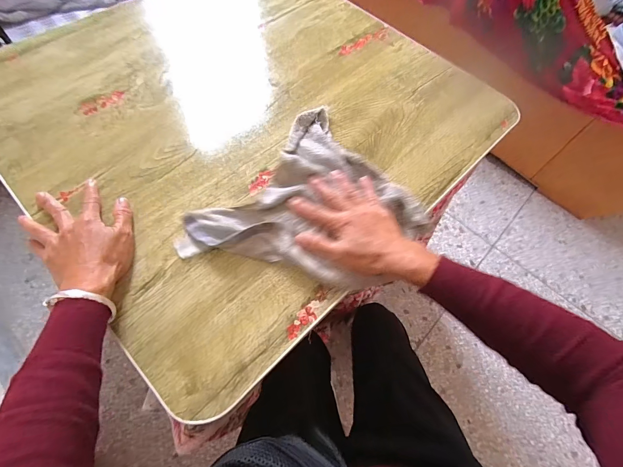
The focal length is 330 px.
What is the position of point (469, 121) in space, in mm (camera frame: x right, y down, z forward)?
(260, -184, 541)

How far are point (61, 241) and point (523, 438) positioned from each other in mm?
1179

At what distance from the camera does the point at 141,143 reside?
1.568 ft

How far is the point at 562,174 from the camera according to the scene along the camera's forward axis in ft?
4.133

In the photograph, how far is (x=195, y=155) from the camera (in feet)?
1.536

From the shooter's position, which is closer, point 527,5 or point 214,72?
point 214,72

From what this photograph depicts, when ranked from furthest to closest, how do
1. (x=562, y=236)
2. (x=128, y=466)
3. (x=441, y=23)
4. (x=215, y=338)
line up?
(x=562, y=236) → (x=441, y=23) → (x=128, y=466) → (x=215, y=338)

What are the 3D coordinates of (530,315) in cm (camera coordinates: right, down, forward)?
(20.1, 7.5, 30.2)

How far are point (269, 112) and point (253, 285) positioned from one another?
0.286 metres

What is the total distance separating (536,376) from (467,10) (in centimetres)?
121.3

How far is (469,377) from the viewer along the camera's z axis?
3.274ft

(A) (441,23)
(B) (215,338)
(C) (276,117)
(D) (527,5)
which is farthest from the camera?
(A) (441,23)

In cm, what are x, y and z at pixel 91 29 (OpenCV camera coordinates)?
(-39.1, -36.2, 58.6)

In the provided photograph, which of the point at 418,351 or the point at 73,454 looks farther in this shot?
the point at 418,351

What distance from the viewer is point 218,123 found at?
504mm

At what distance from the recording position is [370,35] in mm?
638

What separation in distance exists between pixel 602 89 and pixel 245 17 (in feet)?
3.578

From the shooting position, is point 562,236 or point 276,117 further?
point 562,236

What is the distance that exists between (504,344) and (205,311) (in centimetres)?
31.3

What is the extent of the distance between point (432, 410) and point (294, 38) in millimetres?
663

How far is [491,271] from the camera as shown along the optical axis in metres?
1.231

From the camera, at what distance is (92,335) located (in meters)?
0.305

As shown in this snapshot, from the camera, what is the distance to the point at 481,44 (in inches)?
44.99
